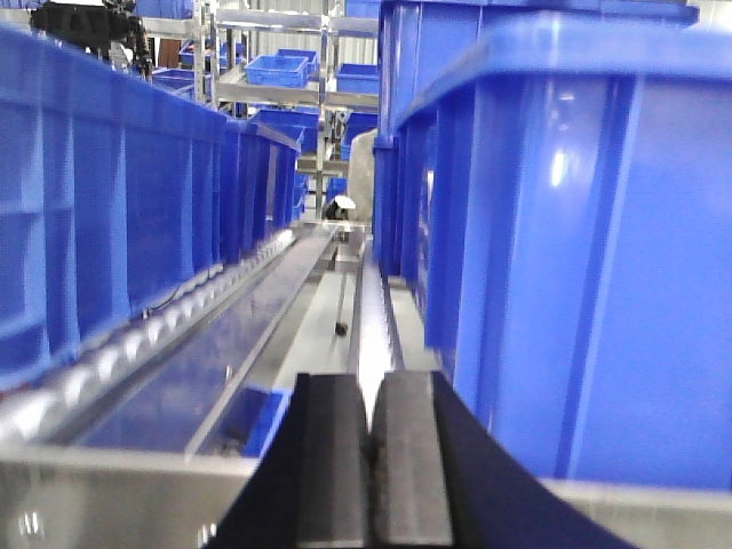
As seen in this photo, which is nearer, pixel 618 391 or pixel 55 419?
pixel 618 391

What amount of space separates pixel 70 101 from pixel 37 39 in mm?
39

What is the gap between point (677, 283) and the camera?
7.57 inches

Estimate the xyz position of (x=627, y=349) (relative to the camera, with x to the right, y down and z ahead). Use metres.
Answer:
(0.091, 0.033, 0.198)

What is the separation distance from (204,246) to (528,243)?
43.8cm

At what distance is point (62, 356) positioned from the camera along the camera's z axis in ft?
1.01

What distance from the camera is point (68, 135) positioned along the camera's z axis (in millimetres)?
299

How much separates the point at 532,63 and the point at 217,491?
6.59 inches

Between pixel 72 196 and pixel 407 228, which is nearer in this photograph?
pixel 72 196

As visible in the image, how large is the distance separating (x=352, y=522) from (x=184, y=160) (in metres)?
0.47

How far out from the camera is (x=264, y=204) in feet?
2.72

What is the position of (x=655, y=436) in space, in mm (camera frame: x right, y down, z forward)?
(104, 66, 206)

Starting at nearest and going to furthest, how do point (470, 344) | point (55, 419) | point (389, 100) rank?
point (470, 344)
point (55, 419)
point (389, 100)

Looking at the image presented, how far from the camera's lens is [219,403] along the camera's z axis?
25.6 cm

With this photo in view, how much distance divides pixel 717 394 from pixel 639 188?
0.08 metres

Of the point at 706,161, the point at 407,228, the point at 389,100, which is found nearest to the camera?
the point at 706,161

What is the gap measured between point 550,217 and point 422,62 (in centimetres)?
48.1

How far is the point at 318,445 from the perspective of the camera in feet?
0.28

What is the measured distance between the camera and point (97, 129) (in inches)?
13.08

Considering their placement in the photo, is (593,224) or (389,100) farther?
(389,100)

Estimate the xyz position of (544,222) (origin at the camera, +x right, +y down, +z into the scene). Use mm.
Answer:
(61, -11, 192)

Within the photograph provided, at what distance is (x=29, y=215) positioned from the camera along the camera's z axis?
0.27 metres

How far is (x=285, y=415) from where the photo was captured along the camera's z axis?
92 millimetres
